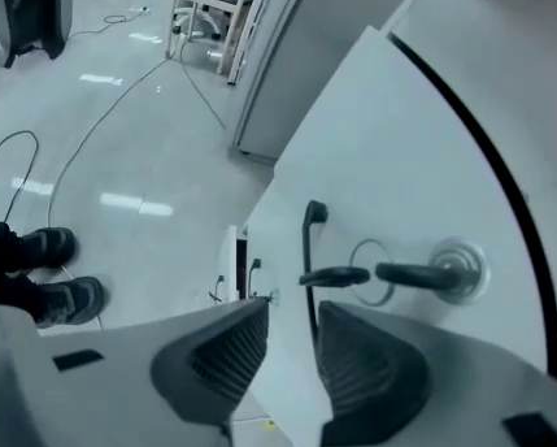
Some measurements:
- Could you estimate how far the surface at (152, 99) is from the camera?
- 29.3 in
- Tell which is farther away: the surface at (198, 112) or the surface at (314, 27).
- The surface at (198, 112)
- I want to know how far the surface at (217, 231) is from the camera.
- 26.6 in
- Do you think the surface at (238, 176) or the surface at (178, 48) is closer to the camera?
- The surface at (238, 176)
- Is the surface at (260, 126) more than 58 in from where the picture was taken?
- No
